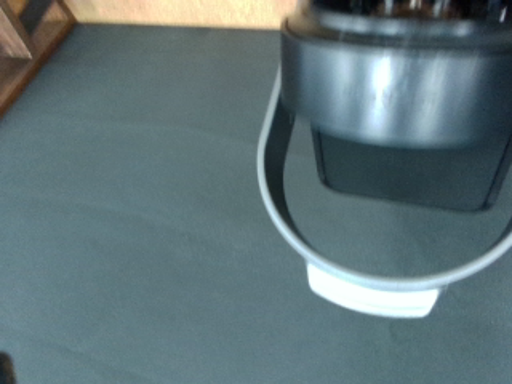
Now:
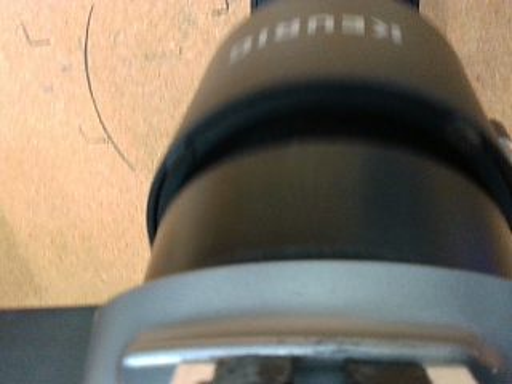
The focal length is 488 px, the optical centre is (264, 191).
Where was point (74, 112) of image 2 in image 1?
out of view
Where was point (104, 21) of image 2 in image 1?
out of view
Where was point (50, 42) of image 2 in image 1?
out of view
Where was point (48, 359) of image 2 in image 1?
[152, 62]
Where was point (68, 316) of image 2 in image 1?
[167, 31]
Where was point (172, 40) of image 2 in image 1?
out of view
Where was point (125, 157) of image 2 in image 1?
out of view
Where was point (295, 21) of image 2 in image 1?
out of view
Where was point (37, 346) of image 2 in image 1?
[142, 52]
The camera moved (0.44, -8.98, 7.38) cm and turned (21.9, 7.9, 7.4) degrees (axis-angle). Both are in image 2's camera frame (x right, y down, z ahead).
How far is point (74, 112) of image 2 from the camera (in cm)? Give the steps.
In image 1: out of view, so can't triangulate
Depth by eye ≈ 46.4 cm
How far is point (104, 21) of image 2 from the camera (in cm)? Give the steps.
In image 1: out of view, so can't triangulate
Depth by eye ≈ 40.8 cm
